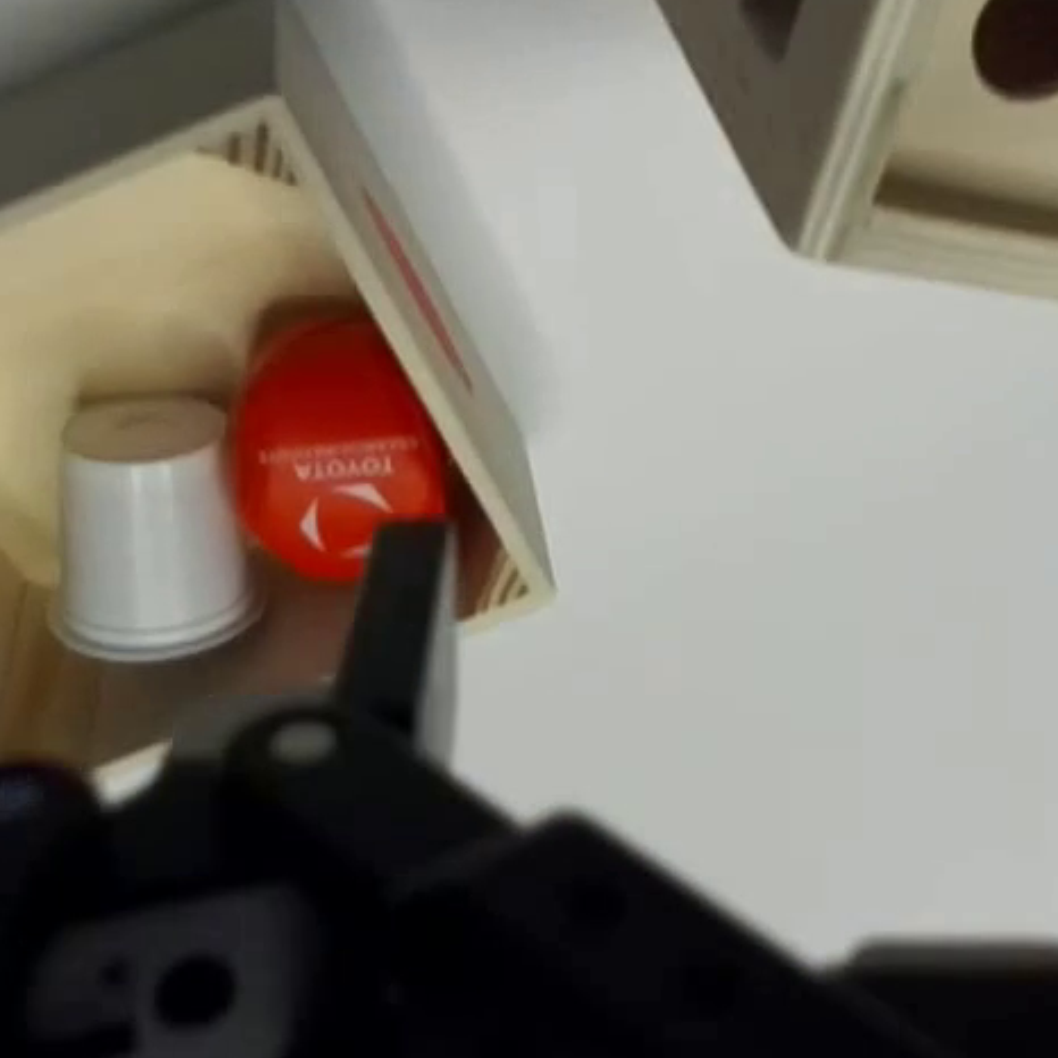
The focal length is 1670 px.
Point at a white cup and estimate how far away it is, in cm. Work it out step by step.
Pixel: (146, 534)
Edges: (157, 396), (157, 661)
Span in the image = 661 - 396 = 265 px
Physical span ≈ 5.9 cm
Distance = focal length · physical span / span in the image = 1670 · 5.9 / 265 = 37.2 cm
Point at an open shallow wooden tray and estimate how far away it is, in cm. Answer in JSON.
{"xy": [357, 216], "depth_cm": 31.8}
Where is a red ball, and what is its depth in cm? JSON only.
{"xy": [334, 418], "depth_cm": 35.0}
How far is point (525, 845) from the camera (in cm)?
9.7
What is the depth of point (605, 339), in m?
0.399
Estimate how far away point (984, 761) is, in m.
0.490
